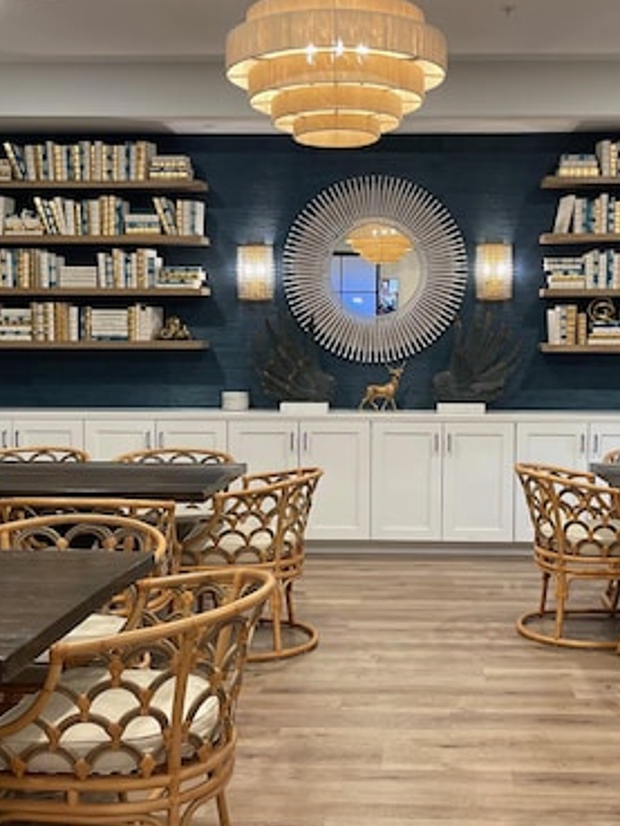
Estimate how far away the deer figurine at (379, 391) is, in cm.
660.2
